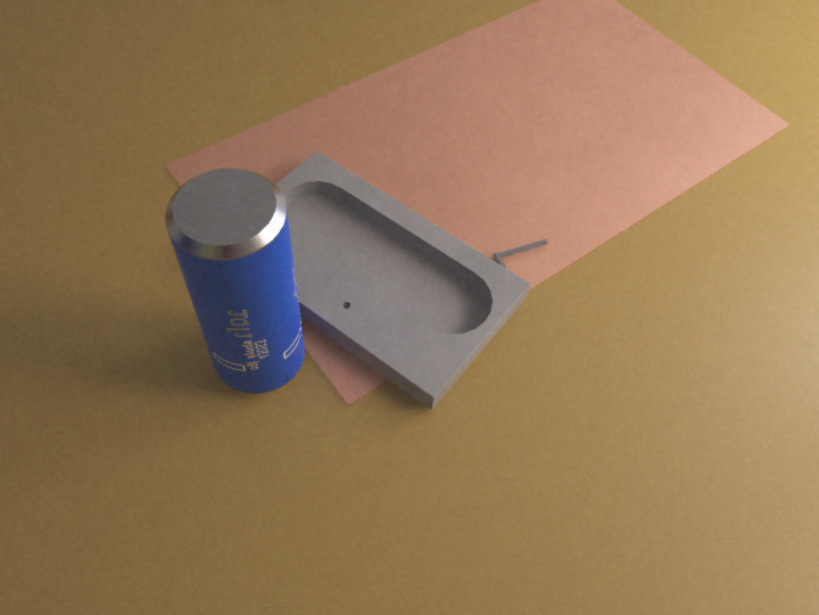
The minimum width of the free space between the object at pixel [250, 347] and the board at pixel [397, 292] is 1.0 centimeters.
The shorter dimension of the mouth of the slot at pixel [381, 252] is 5.1 centimeters.
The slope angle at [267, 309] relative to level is 90 degrees.
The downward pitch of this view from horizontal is 56 degrees.
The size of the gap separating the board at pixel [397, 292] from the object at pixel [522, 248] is 0.5 centimeters.
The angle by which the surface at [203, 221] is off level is 0 degrees.
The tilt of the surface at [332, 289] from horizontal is 0 degrees.
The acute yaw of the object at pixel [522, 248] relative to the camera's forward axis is 63 degrees.
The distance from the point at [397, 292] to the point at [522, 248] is 9.0 centimeters.
